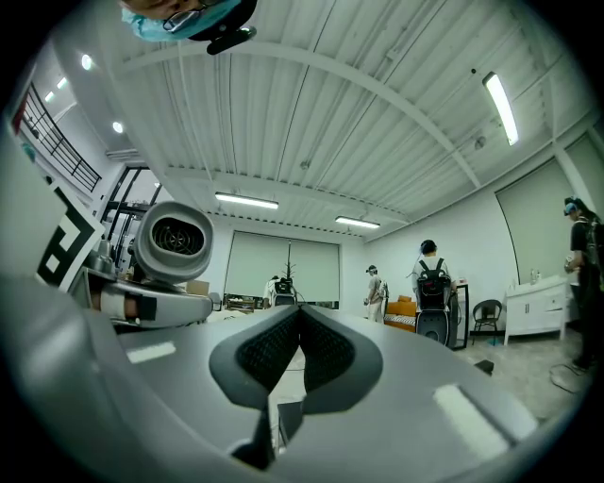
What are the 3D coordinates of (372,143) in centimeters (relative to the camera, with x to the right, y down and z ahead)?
(94.2, -127.0, 163.0)

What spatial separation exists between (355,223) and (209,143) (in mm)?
3102

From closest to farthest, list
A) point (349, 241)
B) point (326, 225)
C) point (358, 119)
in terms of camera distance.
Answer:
point (358, 119) → point (326, 225) → point (349, 241)

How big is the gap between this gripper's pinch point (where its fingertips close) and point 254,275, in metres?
4.17

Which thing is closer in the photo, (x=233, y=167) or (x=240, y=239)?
(x=233, y=167)

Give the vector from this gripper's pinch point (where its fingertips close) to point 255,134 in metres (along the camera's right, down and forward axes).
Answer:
(-0.621, -1.417, 1.500)

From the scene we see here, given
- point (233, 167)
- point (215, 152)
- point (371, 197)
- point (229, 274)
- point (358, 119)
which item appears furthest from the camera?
point (229, 274)

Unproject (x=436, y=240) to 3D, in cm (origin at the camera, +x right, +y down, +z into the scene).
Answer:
(314.9, 6.3, 265.6)

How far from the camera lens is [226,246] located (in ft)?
12.46

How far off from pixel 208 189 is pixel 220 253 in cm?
182.0

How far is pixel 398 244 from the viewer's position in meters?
3.70

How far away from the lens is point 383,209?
10.157ft

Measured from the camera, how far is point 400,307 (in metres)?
3.13

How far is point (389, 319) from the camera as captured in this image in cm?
295.5

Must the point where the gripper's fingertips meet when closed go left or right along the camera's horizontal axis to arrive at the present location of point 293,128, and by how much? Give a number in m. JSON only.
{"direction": "left", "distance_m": 0.103}

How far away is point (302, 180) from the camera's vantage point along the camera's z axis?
247.0 cm

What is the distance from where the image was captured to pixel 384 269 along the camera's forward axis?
4.08 m

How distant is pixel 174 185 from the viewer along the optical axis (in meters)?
2.29

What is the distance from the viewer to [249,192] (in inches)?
112.57

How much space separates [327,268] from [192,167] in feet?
14.53

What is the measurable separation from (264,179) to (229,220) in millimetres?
2219

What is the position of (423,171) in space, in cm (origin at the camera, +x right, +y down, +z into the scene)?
(205.3, -113.0, 188.8)

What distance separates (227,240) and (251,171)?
7.816 ft

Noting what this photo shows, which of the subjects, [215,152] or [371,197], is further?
[371,197]

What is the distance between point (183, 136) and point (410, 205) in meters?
4.55

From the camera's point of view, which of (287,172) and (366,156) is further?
(287,172)

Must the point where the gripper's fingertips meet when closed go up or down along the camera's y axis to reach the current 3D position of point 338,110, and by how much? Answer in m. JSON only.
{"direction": "up", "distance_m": 1.478}
